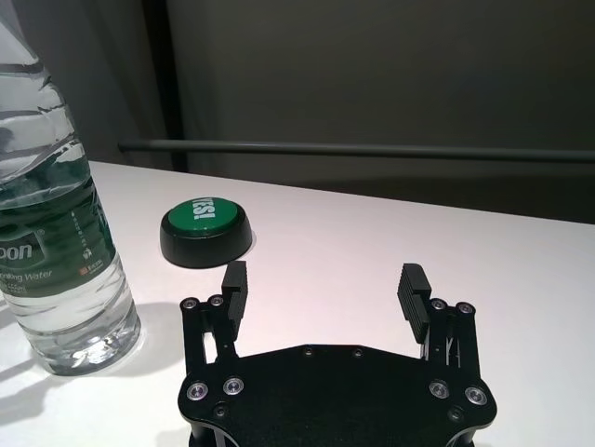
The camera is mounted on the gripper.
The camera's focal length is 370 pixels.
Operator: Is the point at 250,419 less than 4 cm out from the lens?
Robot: No.
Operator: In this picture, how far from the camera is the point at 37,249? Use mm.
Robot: 178 mm.
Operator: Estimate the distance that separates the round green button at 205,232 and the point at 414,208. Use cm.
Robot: 24.0 cm.
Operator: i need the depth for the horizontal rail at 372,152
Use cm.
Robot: 73.9 cm.
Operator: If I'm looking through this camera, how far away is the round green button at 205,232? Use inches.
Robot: 12.5 in.
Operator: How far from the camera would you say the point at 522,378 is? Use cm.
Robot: 23.1 cm.
